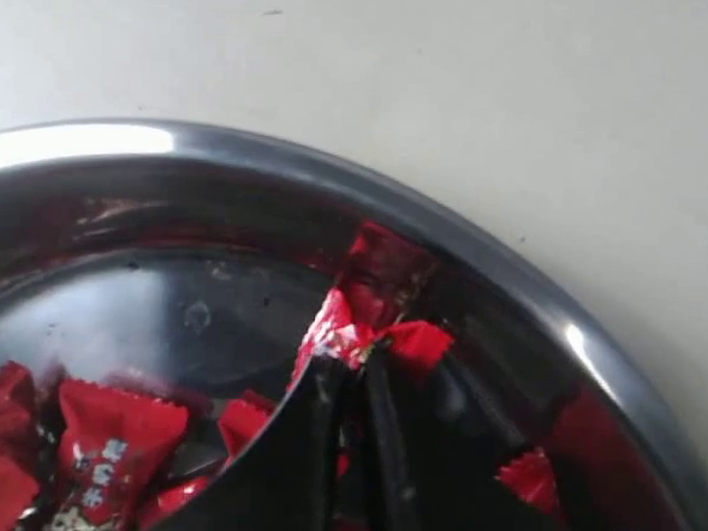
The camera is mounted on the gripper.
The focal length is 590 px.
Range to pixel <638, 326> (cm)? 13.8 centimetres.
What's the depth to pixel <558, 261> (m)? 0.139 metres.
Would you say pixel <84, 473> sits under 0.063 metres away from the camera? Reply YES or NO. NO.
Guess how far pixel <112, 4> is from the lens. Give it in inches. 5.6 inches.
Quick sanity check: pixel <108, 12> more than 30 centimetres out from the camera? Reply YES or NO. NO.
